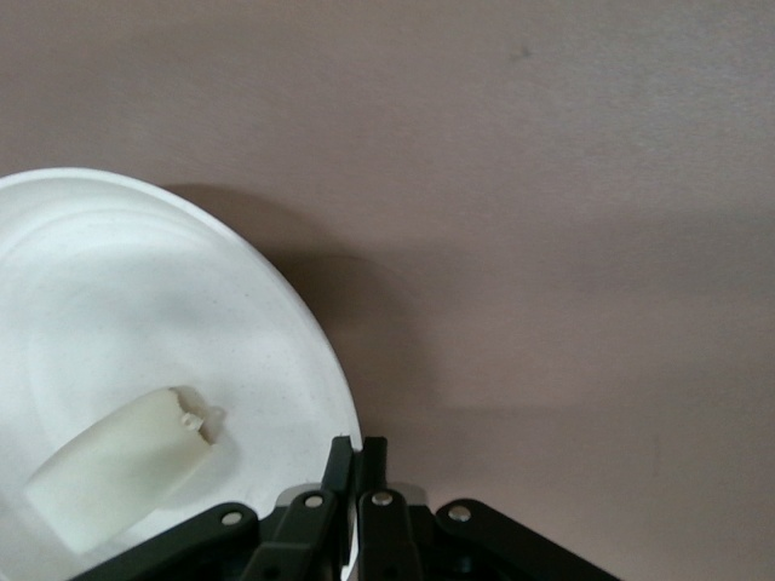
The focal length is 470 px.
In reality, the bun near (121, 466) is 3.8cm wide.
The range from the camera to the bun near (121, 466) is 16.3cm.
